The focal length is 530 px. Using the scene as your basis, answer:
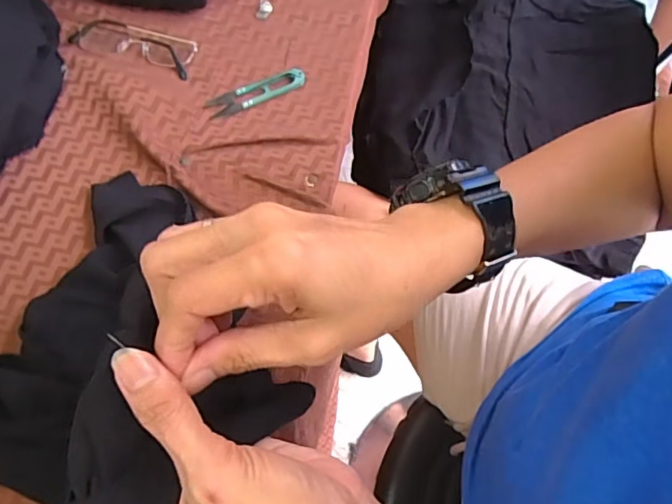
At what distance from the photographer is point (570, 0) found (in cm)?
67.8

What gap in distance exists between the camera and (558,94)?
0.624m

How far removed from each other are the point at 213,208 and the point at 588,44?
1.650ft

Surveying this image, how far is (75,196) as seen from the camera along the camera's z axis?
1.602ft

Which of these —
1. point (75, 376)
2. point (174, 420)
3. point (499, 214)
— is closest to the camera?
point (174, 420)

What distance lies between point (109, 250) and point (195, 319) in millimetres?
263

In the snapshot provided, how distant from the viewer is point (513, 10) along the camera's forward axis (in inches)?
26.16

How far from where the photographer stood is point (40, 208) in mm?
484

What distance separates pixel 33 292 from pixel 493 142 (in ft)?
1.578

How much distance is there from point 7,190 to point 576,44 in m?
0.648

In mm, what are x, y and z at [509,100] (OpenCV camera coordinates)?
(203, -177, 613)

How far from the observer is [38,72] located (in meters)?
0.518

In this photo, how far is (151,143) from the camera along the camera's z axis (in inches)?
19.45

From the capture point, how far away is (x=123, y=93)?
0.512 meters

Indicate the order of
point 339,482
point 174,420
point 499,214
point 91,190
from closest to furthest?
point 174,420 → point 339,482 → point 499,214 → point 91,190

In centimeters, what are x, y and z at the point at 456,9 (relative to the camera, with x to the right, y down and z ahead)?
(15.5, -31.1, 67.7)

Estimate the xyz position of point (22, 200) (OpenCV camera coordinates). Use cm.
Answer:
(-28.3, -4.7, 48.8)

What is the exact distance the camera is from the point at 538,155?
32.0 cm

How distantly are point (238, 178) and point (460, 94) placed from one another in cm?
29.3

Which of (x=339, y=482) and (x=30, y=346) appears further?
(x=30, y=346)

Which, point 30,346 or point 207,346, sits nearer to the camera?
point 207,346

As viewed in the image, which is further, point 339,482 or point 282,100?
point 282,100

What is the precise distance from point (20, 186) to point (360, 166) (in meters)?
0.364
